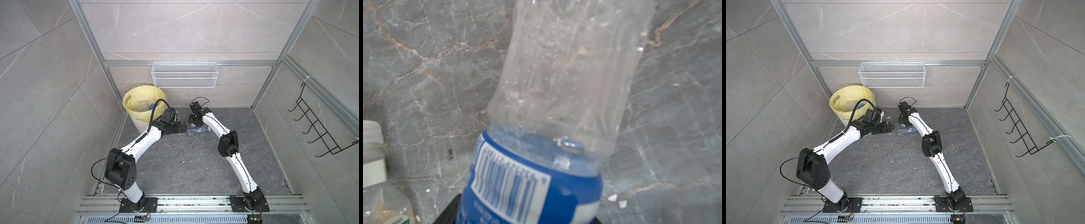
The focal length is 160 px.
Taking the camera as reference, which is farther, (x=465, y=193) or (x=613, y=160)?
(x=613, y=160)

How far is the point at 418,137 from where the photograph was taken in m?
0.123

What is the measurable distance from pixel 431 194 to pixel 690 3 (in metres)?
0.232

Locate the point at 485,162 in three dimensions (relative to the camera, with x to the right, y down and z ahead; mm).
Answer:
(-23, 19, 60)

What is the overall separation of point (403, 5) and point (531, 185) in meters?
0.177

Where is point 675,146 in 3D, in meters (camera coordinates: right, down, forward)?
(0.086, 0.021, 0.120)

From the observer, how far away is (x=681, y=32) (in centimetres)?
11.8

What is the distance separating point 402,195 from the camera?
0.380 feet

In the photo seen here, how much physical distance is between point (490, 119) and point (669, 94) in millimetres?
126

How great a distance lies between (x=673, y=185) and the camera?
120 mm

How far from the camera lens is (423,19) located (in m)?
0.121

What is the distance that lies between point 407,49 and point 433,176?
0.107m

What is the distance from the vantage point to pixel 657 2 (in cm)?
11.8

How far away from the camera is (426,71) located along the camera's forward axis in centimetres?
12.2

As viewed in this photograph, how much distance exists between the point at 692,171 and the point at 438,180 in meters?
0.186

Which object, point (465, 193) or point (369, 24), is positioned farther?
point (369, 24)

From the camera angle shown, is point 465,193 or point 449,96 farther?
point 449,96

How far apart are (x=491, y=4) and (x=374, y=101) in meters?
0.135

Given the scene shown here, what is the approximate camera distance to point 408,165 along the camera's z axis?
123 millimetres

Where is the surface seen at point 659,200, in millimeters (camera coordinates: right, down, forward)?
(78, 56, 121)

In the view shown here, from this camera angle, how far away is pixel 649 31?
119 mm
